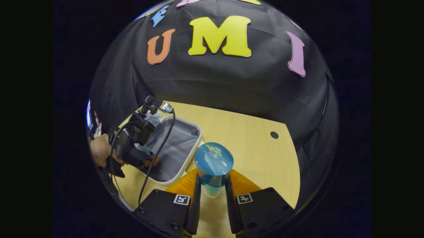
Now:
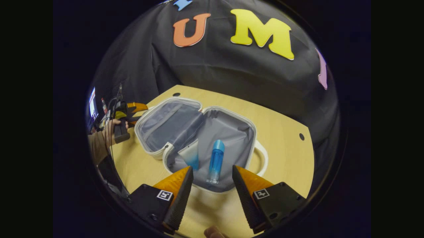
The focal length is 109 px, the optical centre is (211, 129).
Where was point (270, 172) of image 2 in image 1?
hidden
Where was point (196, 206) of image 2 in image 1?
hidden
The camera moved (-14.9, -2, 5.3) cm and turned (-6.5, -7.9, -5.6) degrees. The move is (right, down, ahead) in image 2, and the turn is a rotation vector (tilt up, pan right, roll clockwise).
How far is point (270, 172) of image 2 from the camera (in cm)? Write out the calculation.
In image 1: hidden, so can't triangulate
Depth ≈ 31.3 cm
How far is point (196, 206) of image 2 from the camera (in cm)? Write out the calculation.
In image 1: hidden, so can't triangulate
Depth ≈ 23.5 cm
